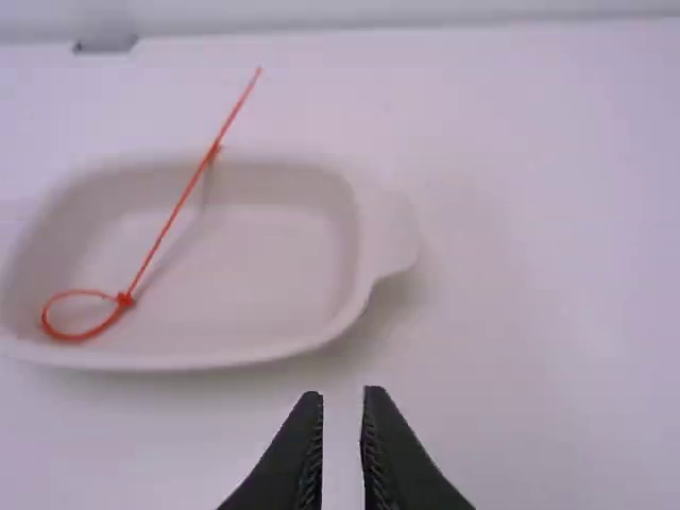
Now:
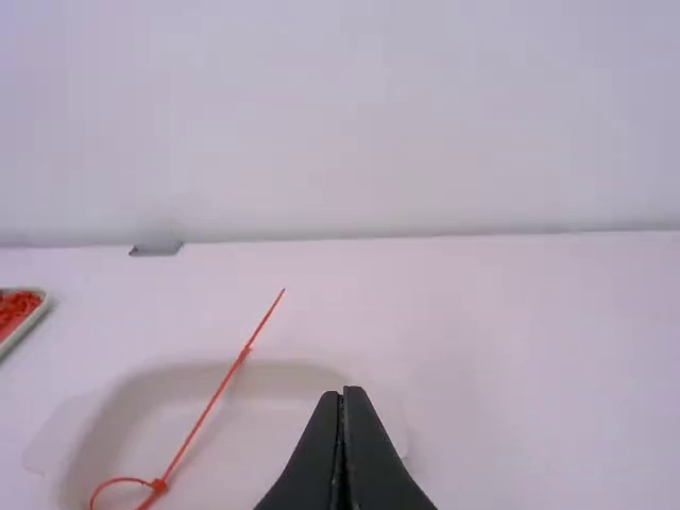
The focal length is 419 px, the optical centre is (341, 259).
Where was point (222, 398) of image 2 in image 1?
[192, 203]
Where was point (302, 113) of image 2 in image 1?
out of view
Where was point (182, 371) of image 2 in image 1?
[138, 171]
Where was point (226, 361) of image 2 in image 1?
[192, 160]
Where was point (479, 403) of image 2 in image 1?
[502, 206]
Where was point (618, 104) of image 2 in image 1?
out of view
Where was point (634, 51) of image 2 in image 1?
out of view
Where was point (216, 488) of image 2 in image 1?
[190, 298]
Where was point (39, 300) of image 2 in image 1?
out of view
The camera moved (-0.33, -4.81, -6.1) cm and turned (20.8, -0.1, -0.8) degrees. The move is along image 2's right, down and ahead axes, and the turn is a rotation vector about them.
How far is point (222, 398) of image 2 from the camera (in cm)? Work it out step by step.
In image 1: (192, 203)
Lens distortion: small
Without the rotation = (192, 203) rotated by (-20.8, 0.1, 0.8) degrees = (190, 355)
Parallax in y = 355 - 398 = -43 px
Pixels from centre = 355 - 259 = 96 px
Depth = (focal length * move down - pixels from centre * move ahead) / parallax = (419 * (-4.81) - 96 * (-6.1)) / (-43) = (-2015.39 - (-585.6)) / (-43) = -1429.79 / (-43) = 33.3 cm
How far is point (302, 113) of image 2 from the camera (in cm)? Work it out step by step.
In image 1: out of view, so can't triangulate
Depth by eye ~ 51.9 cm
